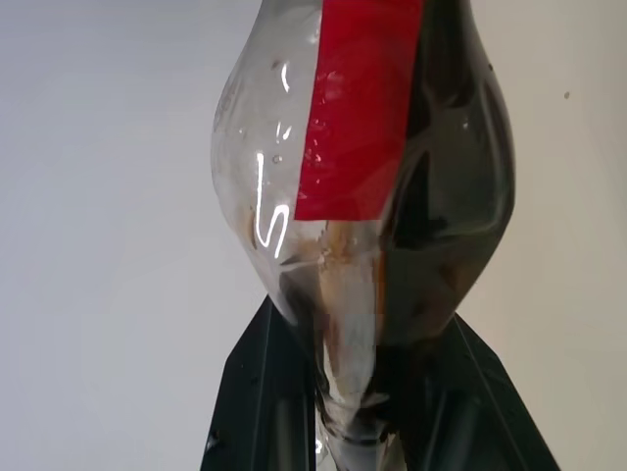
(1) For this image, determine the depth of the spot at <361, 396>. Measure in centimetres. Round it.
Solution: 7
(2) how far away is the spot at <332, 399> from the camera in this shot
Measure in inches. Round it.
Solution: 3
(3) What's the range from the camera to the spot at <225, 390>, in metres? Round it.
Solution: 0.06
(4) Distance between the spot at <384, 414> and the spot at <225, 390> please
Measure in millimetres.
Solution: 30
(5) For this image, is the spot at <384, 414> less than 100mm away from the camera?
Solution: Yes.
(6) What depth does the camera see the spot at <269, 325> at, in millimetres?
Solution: 74
